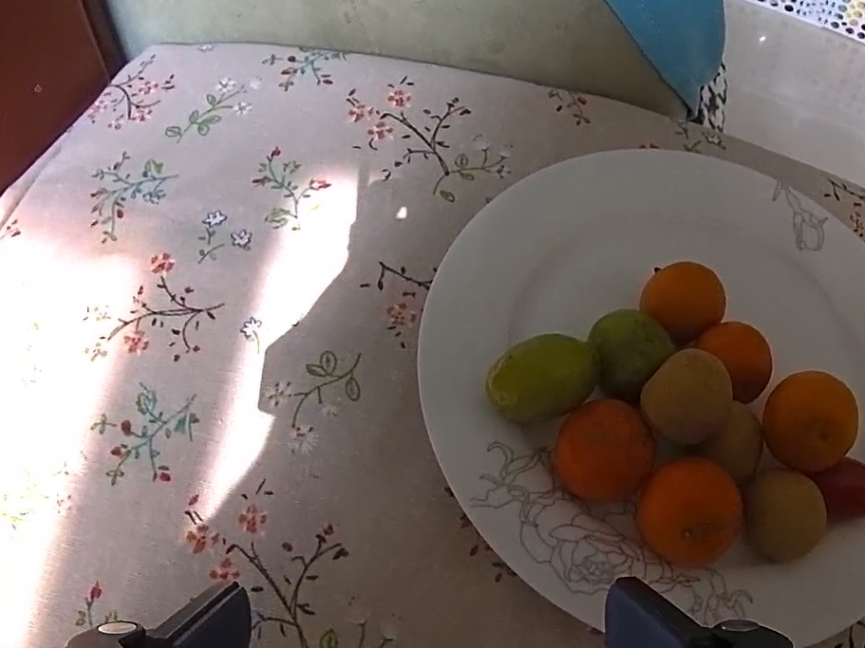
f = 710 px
Does the green fruit at pixel (x=541, y=376) measure less than 1.6 cm in width? (yes/no)
no
To head to the orange at pixel (x=689, y=517), should the green fruit at pixel (x=541, y=376) move down or up in the image?
down
Horizontal direction for moving the orange at pixel (x=689, y=517) to the green fruit at pixel (x=541, y=376)? (left/right)
left
Which horizontal direction should the white plate at pixel (x=568, y=247) be moved so that it is in the centre of the image, not off to one side?
left
To be placed on the white plate at pixel (x=568, y=247), does the orange at pixel (x=689, y=517) have to go down or up in the frame?
up
